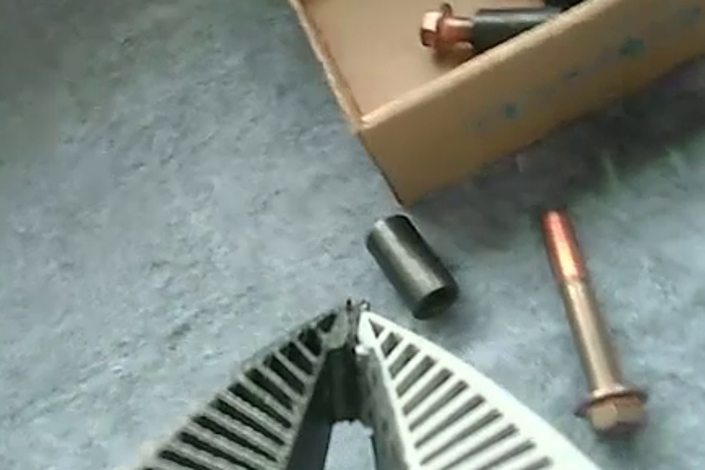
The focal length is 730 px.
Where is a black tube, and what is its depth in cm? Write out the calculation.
Position in the image: (398, 246)
Edge pixels: (380, 221), (444, 311)
Span in the image = √((444 - 380)² + (311 - 221)²) = 110 px
Physical span ≈ 3.7 cm
Depth = focal length × physical span / span in the image = 730 × 3.7 / 110 = 24.6 cm
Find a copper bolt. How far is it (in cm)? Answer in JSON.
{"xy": [614, 407], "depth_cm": 19.8}
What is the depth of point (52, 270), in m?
0.31
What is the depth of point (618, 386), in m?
0.20
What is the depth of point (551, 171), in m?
0.26
